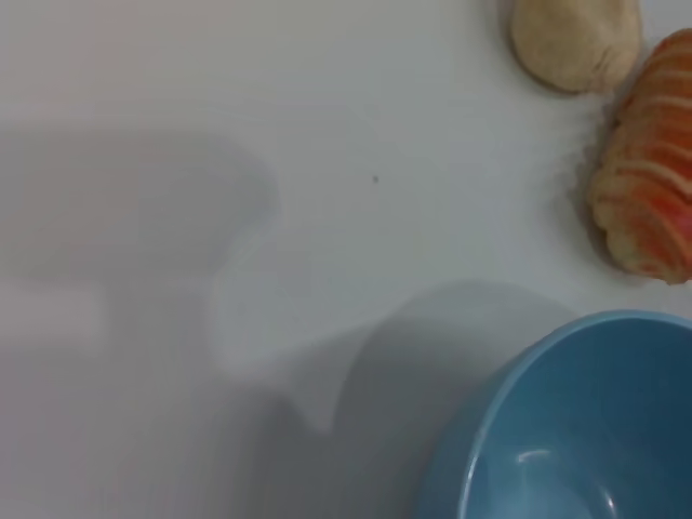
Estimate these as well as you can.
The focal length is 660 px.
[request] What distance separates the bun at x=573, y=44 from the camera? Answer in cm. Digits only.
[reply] 29.6
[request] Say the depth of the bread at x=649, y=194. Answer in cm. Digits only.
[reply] 27.6
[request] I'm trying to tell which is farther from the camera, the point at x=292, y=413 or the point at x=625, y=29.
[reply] point at x=625, y=29
